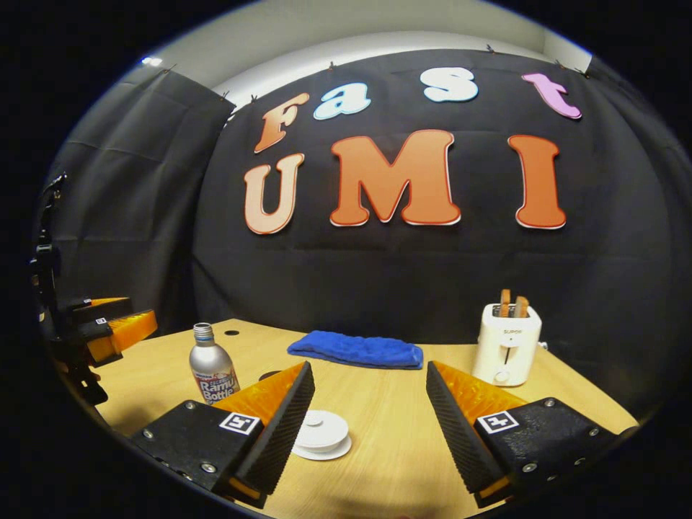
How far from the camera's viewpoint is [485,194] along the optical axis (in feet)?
1.460

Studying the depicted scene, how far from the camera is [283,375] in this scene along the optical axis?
123mm

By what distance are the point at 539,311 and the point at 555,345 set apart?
13.6 centimetres

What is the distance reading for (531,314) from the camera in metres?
0.307

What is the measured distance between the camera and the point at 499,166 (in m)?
0.420

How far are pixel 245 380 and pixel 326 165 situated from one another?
0.690 meters

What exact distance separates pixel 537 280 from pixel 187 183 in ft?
4.752

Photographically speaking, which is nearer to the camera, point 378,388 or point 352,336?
point 378,388

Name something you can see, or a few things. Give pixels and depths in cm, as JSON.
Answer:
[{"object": "teacup", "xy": [321, 432], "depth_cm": 18.2}, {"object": "bottle", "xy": [211, 373], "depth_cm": 20.4}, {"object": "white toaster", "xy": [507, 344], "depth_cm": 28.0}, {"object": "folded blue towel", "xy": [357, 349], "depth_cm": 52.2}]

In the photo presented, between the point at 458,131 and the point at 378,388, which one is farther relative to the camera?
the point at 458,131

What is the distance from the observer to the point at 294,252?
0.700 m

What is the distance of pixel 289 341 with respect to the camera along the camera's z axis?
629 mm

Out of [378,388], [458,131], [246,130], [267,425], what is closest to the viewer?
[267,425]

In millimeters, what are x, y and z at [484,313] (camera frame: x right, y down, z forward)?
(268, 120, 376)

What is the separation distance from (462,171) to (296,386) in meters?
0.574

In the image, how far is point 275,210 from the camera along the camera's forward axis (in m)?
0.739

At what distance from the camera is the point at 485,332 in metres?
0.321

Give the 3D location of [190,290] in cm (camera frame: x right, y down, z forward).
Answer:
(-78.3, 16.8, 94.8)
